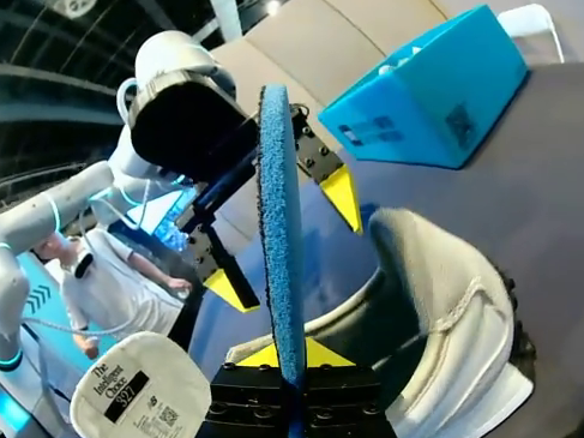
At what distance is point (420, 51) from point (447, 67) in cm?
4.2

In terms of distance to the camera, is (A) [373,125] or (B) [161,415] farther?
(A) [373,125]

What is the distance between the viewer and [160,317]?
39.35 inches

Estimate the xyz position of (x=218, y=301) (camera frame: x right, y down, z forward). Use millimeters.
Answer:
(-200, 221, 638)

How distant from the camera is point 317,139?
0.159 metres

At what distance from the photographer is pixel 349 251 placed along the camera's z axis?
32.7cm

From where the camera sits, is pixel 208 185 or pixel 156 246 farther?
pixel 156 246

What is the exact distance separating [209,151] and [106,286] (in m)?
1.186

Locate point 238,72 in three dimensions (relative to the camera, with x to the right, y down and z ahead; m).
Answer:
(-0.440, -1.215, 1.801)

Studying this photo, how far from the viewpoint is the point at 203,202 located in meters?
0.193

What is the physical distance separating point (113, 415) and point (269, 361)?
90 mm

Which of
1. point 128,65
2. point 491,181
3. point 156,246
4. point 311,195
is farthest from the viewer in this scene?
point 128,65

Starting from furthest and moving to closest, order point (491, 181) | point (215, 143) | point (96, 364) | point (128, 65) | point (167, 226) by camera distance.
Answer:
point (128, 65) > point (167, 226) > point (491, 181) > point (215, 143) > point (96, 364)

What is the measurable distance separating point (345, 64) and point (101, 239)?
2.265m

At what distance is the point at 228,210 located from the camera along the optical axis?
6.632 ft

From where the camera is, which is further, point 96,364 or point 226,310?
point 226,310

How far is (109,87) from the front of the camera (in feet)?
11.780

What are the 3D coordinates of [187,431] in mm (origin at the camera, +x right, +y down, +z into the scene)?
(-61, 118, 96)

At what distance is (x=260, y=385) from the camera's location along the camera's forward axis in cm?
6.7

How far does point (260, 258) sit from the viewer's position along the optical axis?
0.618 m

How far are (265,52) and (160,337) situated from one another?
2.375m

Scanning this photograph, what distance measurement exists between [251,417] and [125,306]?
48.09 inches

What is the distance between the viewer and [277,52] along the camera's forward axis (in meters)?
1.892
